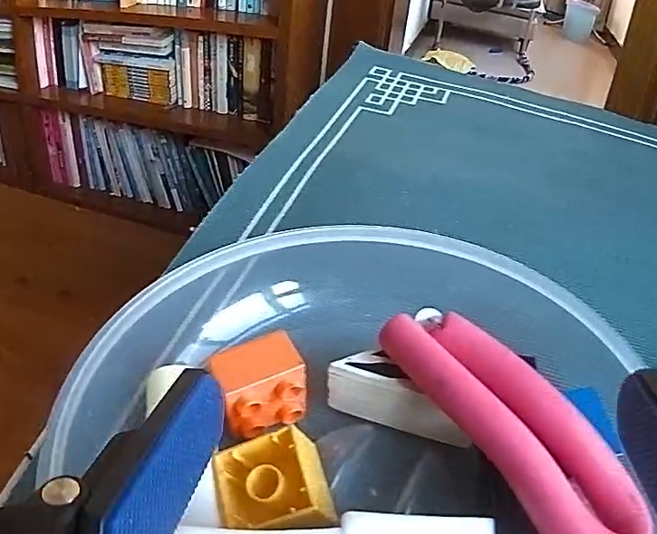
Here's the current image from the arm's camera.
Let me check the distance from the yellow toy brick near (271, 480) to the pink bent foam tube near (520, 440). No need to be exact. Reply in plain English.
The vector from the yellow toy brick near (271, 480) to the pink bent foam tube near (520, 440) has a length of 3 inches.

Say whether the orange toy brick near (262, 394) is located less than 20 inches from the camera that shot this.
yes

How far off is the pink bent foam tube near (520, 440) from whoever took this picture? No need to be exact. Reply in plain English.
Measured from the camera, the pink bent foam tube near (520, 440) is 6 inches away.

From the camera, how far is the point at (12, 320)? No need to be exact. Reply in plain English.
The distance from the camera to the point at (12, 320) is 46 inches.

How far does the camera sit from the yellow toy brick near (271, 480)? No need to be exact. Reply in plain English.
Seen from the camera, the yellow toy brick near (271, 480) lies at a depth of 7 inches.

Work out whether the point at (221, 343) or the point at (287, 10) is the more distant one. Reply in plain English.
Of the point at (221, 343) and the point at (287, 10), the one sitting further away is the point at (287, 10).

